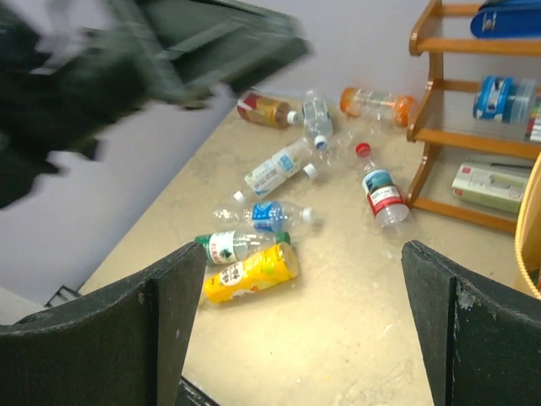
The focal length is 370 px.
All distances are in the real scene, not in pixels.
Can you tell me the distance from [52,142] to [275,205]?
0.484 meters

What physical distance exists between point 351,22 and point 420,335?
749 millimetres

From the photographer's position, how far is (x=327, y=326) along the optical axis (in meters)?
0.607

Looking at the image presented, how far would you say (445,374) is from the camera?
0.322 feet

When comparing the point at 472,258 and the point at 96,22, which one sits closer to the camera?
the point at 472,258

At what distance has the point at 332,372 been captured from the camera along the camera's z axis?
1.839ft

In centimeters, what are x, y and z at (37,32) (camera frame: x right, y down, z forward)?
(-15.2, -11.2, 25.5)

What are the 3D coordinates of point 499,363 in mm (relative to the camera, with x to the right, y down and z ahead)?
(47, 33, 70)

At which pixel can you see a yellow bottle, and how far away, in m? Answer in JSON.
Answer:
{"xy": [250, 272], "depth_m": 0.655}

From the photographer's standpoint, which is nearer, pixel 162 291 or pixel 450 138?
pixel 162 291

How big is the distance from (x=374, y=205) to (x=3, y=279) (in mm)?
773

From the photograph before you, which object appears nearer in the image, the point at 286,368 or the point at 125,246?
the point at 286,368

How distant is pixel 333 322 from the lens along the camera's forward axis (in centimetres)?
60.6

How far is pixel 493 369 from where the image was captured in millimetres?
73

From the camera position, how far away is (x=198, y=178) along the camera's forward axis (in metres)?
0.963

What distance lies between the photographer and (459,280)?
93mm

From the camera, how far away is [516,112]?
1.567 feet

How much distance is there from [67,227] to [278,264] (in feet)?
1.743
